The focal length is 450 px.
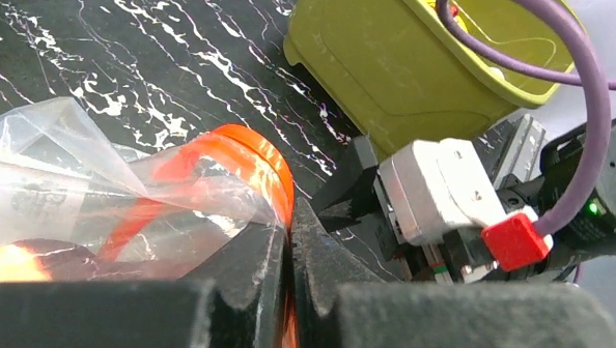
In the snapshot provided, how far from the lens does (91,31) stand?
392 mm

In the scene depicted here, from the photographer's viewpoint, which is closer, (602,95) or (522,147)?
(602,95)

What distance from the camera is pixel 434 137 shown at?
0.444 metres

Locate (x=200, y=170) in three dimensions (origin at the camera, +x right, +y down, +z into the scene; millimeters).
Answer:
(-28, -1, 115)

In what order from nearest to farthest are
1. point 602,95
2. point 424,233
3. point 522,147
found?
1. point 602,95
2. point 424,233
3. point 522,147

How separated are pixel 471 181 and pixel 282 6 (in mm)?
444

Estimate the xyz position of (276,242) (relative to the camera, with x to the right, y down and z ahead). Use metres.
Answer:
(-0.007, 0.016, 0.106)

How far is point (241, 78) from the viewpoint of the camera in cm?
46.2

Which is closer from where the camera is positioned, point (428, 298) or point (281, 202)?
point (428, 298)

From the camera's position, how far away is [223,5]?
1.665 feet

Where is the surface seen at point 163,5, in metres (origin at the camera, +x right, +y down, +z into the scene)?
(-0.152, -0.177, 0.457)

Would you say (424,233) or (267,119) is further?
(267,119)

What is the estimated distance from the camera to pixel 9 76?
33.1cm

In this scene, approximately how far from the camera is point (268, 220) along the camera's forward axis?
111 mm

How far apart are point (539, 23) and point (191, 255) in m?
0.695

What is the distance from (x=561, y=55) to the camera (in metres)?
0.592

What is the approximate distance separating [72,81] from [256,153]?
0.311 metres

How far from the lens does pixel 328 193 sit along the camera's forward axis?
29.6cm

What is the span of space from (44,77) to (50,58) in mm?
21

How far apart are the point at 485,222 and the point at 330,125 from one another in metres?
0.318

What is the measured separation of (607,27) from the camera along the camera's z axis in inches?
25.33

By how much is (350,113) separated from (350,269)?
0.408m

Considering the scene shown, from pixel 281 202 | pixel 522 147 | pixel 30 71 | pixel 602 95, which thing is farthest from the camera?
pixel 522 147
